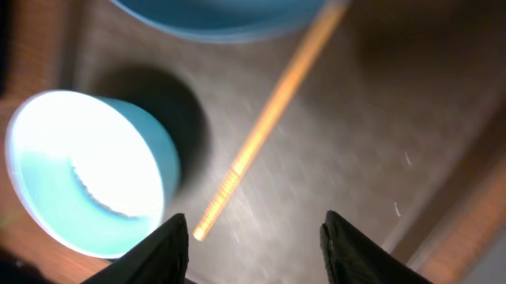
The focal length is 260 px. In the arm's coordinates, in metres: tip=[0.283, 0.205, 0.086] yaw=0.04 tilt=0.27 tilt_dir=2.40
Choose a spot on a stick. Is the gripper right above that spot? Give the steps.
Stick: pixel (315, 39)
Going straight down, the gripper lands at: (277, 158)
Offset right in the image ≈ 0.022 m
Offset up in the image ≈ 0.080 m
Image right, in the arm's axes = (cos(yaw), sin(yaw)) = (cos(0.04), sin(0.04)) = (0.999, 0.040)
Image up, in the arm's axes = (-sin(yaw), cos(yaw)) = (-0.040, 0.999)
Move = offset right × image right + offset up × image up = 0.022 × (0.999, 0.040) + 0.080 × (-0.040, 0.999) = (0.019, 0.081) m
Target = tip + move = (0.283, 0.205) + (0.019, 0.081) = (0.302, 0.286) m
Distance to move = √(0.019² + 0.081²) = 0.083 m
Lined up (within 0.02 m)? 0.083 ≥ 0.02, so no
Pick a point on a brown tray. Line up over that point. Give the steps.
Brown tray: pixel (364, 154)
Going straight down, the gripper lands at: (277, 158)
Offset right in the image ≈ 0.059 m
Offset up in the image ≈ 0.008 m
Image right, in the arm's axes = (cos(yaw), sin(yaw)) = (cos(0.04), sin(0.04)) = (0.999, 0.040)
Image up, in the arm's axes = (-sin(yaw), cos(yaw)) = (-0.040, 0.999)
Move = offset right × image right + offset up × image up = 0.059 × (0.999, 0.040) + 0.008 × (-0.040, 0.999) = (0.059, 0.010) m
Target = tip + move = (0.283, 0.205) + (0.059, 0.010) = (0.342, 0.215) m
Distance to move = √(0.059² + 0.010²) = 0.060 m
Lined up before moving (within 0.02 m)? 0.060 ≥ 0.02, so no
